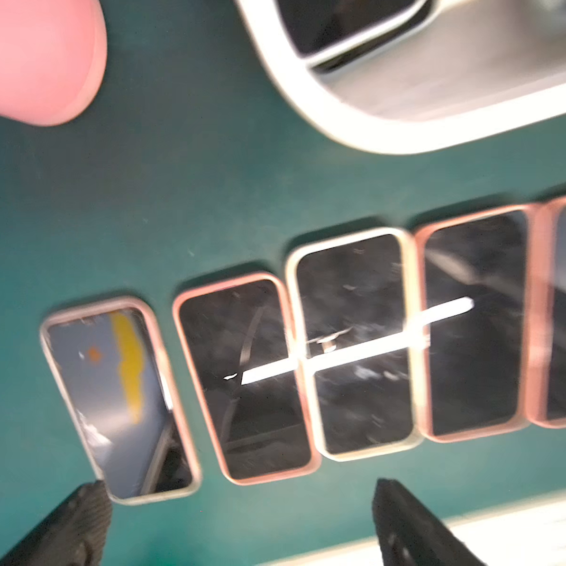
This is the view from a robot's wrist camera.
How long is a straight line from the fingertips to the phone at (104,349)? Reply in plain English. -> 16.7cm, roughly.
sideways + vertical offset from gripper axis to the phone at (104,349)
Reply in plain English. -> It's 9.9cm left and 4.5cm down in the gripper's frame.
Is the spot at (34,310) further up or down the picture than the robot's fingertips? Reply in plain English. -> The spot at (34,310) is further up in the picture.
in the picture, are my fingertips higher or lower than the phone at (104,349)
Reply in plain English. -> The fingertips are lower in the picture.
